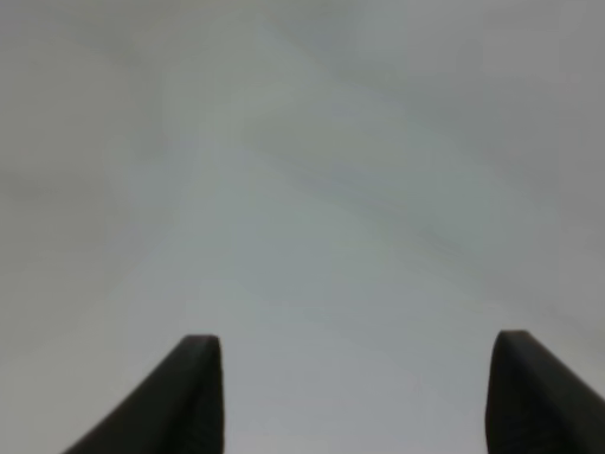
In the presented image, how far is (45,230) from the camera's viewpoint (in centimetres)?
17.7

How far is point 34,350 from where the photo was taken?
17.4 centimetres

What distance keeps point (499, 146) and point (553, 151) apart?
0.048 feet

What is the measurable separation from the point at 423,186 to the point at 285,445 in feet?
0.236

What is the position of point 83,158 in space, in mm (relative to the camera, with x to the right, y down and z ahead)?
(-54, -17, 180)

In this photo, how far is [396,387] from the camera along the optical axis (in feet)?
0.577

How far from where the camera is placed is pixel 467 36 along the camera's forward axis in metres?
0.188

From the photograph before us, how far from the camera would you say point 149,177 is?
18.0 centimetres

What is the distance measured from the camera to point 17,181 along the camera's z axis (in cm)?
17.9

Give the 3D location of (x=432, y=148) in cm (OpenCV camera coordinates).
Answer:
(3.4, -2.0, 18.4)

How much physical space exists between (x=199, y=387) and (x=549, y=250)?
0.112 meters

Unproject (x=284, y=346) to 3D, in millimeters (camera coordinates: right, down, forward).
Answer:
(-4, 29, 176)

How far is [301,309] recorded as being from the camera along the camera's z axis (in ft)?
0.583

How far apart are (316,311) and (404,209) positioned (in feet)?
0.112

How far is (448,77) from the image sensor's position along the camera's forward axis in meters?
0.186

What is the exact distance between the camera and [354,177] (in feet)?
0.597

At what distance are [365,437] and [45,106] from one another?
0.113 metres
